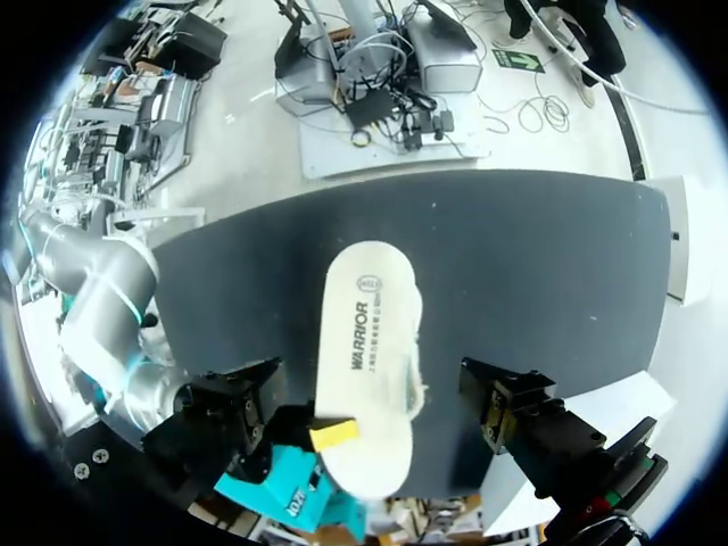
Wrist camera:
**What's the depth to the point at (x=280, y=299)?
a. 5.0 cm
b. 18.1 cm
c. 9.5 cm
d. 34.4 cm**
d. 34.4 cm

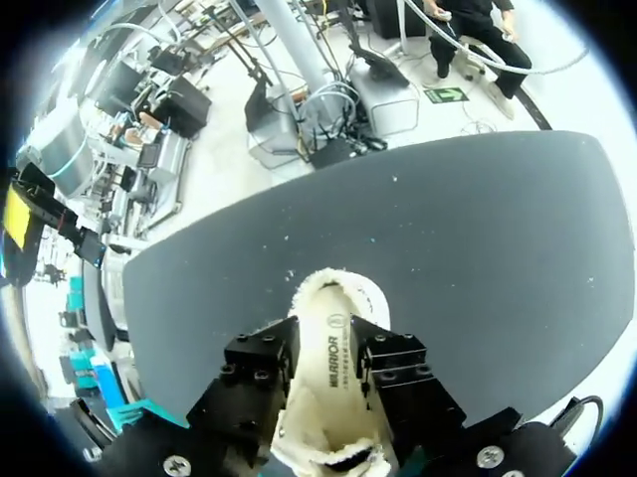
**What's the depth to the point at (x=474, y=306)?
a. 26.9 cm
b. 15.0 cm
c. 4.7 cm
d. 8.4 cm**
b. 15.0 cm

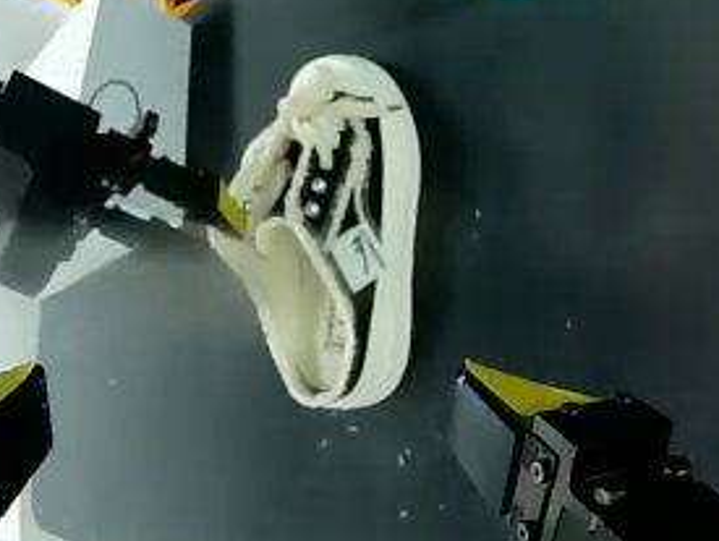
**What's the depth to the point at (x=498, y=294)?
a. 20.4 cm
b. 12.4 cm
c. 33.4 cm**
c. 33.4 cm

